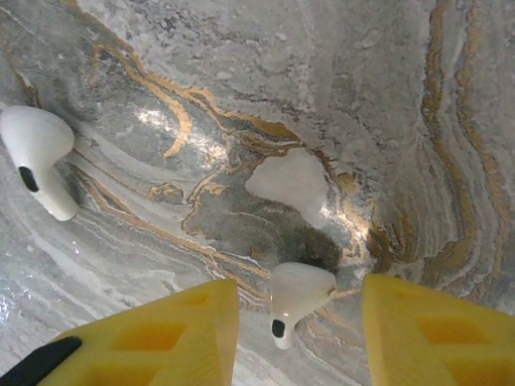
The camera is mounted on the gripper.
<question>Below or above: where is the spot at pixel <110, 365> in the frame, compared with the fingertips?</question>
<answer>In the frame, the spot at pixel <110, 365> is below the fingertips.</answer>
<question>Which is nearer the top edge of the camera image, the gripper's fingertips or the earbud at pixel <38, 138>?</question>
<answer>The earbud at pixel <38, 138> is closer to the top edge than the gripper's fingertips.</answer>
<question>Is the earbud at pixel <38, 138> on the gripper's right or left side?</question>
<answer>The answer is left.</answer>
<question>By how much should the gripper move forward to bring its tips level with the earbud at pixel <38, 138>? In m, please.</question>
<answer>It's 0.011 m.</answer>
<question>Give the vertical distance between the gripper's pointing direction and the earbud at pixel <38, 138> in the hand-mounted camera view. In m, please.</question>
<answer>Move 0.036 m up.</answer>
